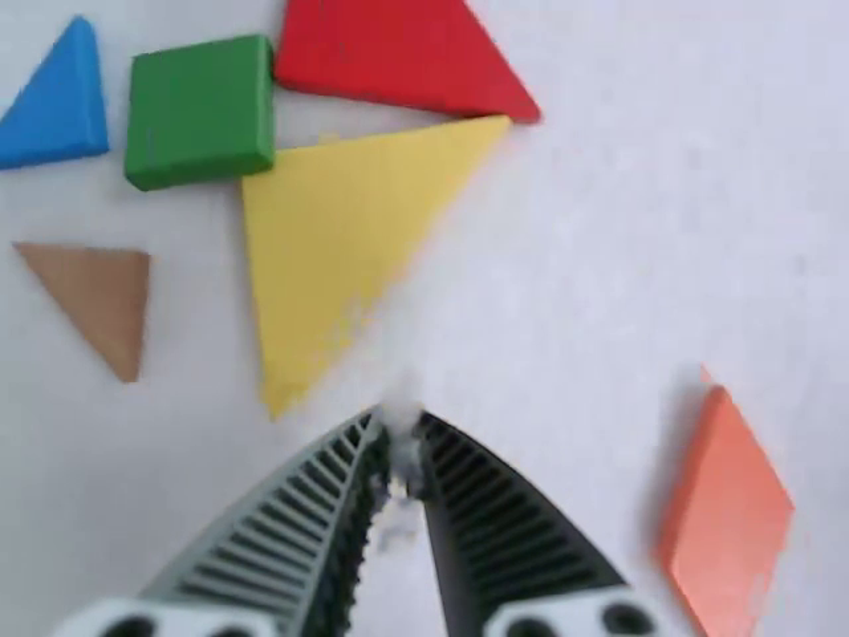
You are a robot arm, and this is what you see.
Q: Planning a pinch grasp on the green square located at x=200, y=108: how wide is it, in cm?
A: Approx. 3.5 cm.
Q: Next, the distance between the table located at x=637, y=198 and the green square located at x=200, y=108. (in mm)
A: Approx. 107 mm.
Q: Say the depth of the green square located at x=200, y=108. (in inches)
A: Approx. 5.5 in.
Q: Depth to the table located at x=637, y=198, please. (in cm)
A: Approx. 14.8 cm.
